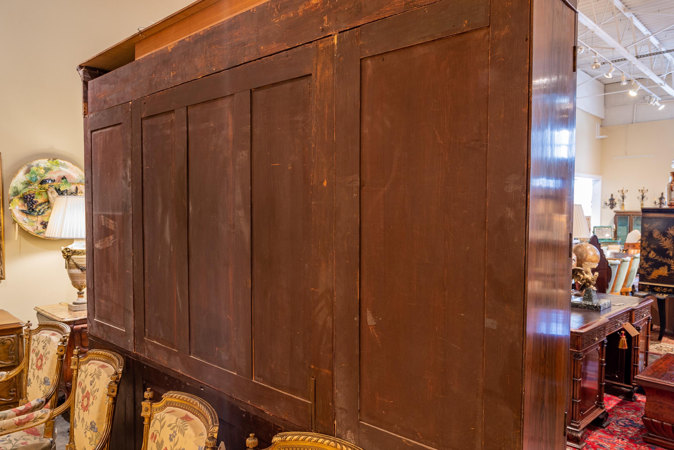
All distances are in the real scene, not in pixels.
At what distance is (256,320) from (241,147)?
2.39 ft

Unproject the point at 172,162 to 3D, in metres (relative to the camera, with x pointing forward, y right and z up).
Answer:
(2.20, -0.86, 0.32)

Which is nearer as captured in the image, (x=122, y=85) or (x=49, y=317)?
(x=122, y=85)

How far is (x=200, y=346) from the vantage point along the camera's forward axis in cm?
204

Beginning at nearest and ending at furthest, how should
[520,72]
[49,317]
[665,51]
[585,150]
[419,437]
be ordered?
[520,72]
[419,437]
[49,317]
[665,51]
[585,150]

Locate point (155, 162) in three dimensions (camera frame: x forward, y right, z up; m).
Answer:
(2.30, -0.99, 0.34)

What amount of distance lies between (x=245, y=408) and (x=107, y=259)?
1539mm

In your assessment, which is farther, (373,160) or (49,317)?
(49,317)

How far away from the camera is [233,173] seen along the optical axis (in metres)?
1.85

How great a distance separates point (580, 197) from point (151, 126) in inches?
580

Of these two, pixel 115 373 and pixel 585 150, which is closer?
pixel 115 373

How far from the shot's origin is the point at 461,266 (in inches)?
45.9

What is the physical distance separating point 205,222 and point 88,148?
147 centimetres

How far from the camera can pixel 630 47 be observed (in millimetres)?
10182

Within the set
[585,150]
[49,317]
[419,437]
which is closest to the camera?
[419,437]

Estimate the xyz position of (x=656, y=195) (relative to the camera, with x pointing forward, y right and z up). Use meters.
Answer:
(13.30, 9.95, 0.92)

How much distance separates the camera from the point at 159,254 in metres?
2.30

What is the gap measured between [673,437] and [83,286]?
197 inches

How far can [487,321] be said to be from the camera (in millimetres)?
1112

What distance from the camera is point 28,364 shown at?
291cm

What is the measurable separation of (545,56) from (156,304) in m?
2.16

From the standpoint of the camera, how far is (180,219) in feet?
7.04

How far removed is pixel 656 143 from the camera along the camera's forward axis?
13.3m
